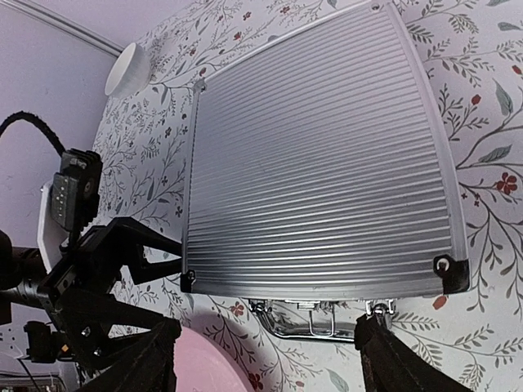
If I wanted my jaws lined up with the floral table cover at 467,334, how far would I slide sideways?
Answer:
13.5 centimeters right
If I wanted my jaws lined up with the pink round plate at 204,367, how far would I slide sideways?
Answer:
6.3 centimeters left
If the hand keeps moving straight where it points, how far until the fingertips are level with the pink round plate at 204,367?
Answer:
8.7 centimeters
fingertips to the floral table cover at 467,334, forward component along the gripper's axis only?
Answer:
1.9 centimeters
